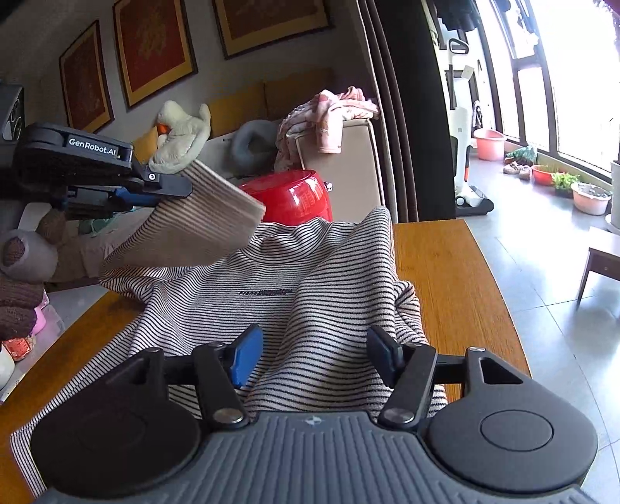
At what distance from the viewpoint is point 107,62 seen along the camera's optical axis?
1.501 m

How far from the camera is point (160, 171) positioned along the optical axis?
5.168 ft

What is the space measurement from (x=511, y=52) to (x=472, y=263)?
3512 mm

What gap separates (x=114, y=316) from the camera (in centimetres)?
32.1

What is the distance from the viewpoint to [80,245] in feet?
4.407

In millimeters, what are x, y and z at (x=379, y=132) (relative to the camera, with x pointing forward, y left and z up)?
(962, -243, 473)

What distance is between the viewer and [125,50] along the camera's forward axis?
1.448 meters

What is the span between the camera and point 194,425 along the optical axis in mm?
50

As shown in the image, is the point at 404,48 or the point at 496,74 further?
the point at 496,74

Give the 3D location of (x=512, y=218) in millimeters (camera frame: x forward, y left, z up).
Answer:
(1454, -1218, 271)

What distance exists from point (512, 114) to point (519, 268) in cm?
280.8

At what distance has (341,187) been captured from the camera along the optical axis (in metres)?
0.887

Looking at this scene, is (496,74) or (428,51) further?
(496,74)

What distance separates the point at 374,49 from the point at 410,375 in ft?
3.656

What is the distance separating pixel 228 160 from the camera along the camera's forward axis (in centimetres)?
152.4

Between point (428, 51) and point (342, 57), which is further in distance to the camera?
point (342, 57)

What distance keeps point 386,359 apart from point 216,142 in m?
1.708
